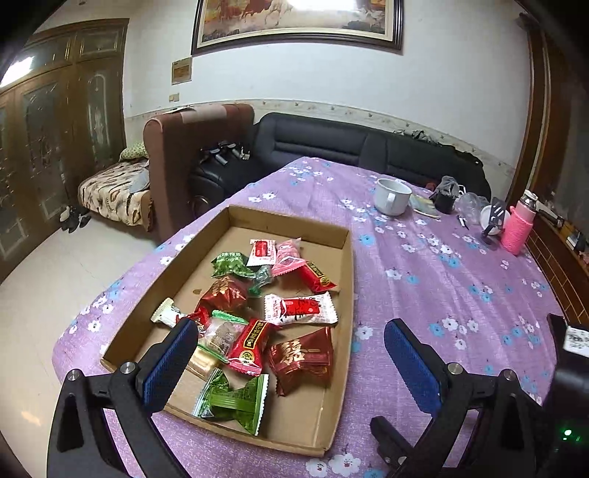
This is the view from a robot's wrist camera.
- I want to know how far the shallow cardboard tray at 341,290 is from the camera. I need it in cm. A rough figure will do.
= 28
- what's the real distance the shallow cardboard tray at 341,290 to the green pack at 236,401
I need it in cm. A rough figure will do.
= 18
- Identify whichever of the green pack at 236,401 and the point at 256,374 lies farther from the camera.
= point at 256,374
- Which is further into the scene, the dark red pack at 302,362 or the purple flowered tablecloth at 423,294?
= purple flowered tablecloth
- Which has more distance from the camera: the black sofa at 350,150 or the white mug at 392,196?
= black sofa
